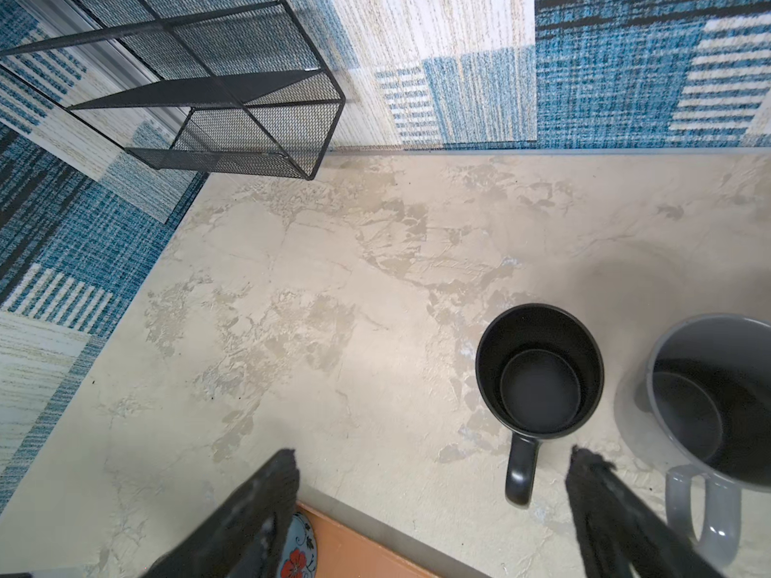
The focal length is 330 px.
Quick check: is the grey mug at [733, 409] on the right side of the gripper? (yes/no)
yes
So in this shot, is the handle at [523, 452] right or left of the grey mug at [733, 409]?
left
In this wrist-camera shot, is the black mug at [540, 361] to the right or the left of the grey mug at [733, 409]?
left
